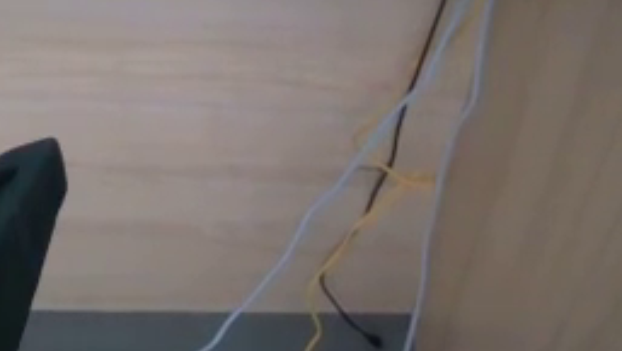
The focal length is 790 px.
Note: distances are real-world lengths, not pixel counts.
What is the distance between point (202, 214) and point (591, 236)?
0.59m

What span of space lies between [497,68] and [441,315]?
36.0 cm

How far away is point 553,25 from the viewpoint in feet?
2.23

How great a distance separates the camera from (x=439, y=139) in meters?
0.98

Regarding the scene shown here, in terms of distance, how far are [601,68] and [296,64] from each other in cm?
38.8

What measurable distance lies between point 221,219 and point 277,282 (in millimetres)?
156

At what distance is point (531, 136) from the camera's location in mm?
732

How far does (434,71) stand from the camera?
0.90m

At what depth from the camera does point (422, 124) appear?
0.96m

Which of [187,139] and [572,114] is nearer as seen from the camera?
[572,114]

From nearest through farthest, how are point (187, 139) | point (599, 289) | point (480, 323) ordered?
point (599, 289)
point (480, 323)
point (187, 139)

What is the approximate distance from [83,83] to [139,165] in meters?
0.14

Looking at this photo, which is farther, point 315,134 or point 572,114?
point 315,134

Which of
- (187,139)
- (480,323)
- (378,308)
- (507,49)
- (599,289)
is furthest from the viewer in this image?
(378,308)

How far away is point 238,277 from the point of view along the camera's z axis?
1.18 meters

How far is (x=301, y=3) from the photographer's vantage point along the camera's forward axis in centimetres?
84.6

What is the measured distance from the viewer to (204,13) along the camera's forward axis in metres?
0.85

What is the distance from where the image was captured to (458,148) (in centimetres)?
95.5

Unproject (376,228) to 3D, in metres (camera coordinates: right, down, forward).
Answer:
(0.088, 0.073, 1.094)

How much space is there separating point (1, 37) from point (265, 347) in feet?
1.88

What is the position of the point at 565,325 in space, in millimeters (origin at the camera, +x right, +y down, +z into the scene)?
(209, 124, 657)

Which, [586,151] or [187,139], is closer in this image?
[586,151]

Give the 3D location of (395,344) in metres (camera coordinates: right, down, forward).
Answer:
(0.126, 0.254, 1.194)
